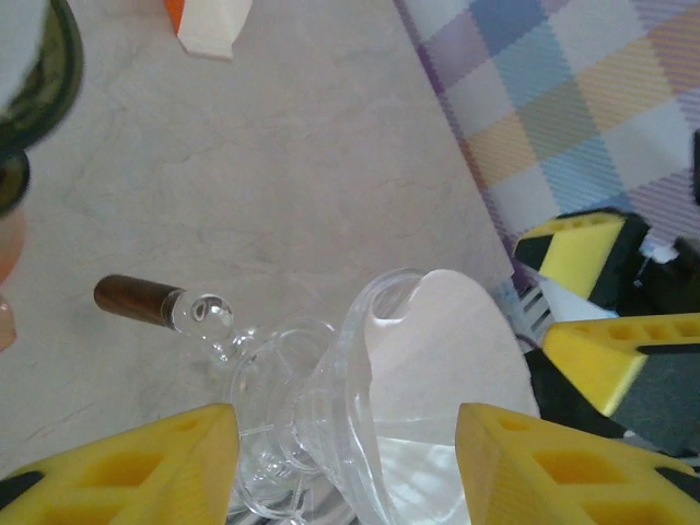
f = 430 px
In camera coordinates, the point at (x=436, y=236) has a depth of 540 millimetres.
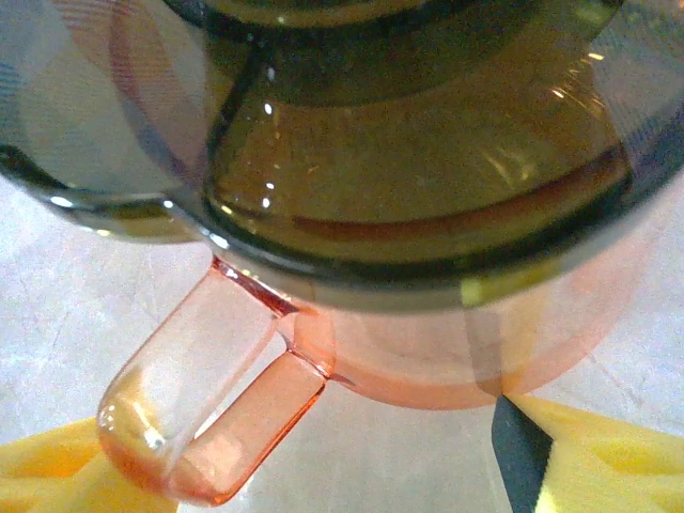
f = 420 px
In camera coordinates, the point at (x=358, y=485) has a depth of 112 millimetres.
